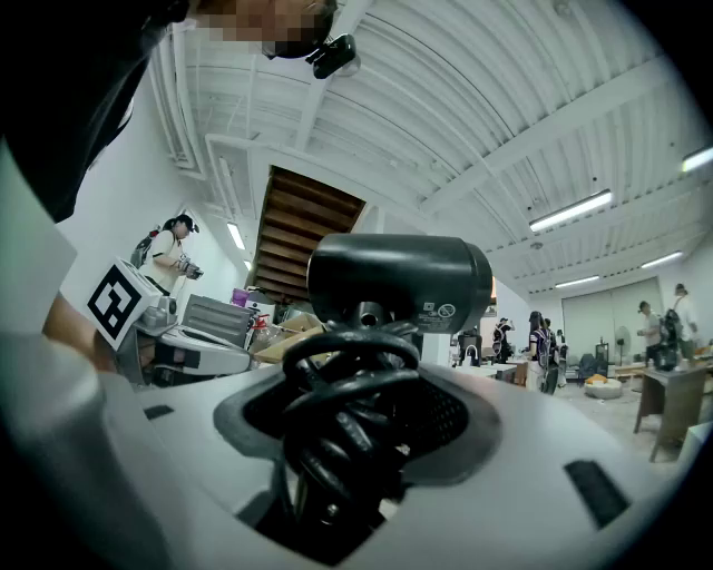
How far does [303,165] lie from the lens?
1.501 metres

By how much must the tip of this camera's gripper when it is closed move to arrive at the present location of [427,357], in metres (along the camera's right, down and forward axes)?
(0.823, 0.828, 1.674)

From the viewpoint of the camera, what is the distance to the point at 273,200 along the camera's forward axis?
1.940 metres

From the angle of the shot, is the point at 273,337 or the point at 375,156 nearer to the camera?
the point at 273,337

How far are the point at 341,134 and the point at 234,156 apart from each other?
50.09 inches

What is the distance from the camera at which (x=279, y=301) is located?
3098 millimetres

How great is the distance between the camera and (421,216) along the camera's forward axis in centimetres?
201.0

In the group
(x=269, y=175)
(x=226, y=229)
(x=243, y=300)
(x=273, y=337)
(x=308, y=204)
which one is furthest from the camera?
(x=226, y=229)

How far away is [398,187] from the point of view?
191.1 centimetres

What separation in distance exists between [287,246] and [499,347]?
617.8cm

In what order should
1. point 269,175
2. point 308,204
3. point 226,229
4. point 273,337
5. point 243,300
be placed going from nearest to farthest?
point 273,337 → point 243,300 → point 269,175 → point 308,204 → point 226,229

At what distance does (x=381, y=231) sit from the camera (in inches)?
75.81

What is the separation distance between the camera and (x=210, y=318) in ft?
3.168

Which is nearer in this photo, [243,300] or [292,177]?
[243,300]

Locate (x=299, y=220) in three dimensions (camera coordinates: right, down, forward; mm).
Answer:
(-822, -873, 2220)

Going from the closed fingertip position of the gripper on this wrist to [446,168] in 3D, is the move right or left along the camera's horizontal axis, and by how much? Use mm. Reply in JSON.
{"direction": "right", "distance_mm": 992}

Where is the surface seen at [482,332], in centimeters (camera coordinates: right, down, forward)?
(485.1, 192.3, 546.0)

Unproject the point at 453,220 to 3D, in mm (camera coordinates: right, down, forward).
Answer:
(1483, -949, 2284)

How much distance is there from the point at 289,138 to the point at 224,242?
10.176ft

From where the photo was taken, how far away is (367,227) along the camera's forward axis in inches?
86.18

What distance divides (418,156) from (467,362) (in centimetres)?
273.3

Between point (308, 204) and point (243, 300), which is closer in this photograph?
point (243, 300)

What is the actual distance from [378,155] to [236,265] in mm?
4240

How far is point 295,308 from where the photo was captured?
7.016 ft

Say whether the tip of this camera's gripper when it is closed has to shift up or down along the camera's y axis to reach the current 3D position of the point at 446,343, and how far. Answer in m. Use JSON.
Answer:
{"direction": "down", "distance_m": 0.651}

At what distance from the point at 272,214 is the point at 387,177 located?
1586mm

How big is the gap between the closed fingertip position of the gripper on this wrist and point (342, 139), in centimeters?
200.1
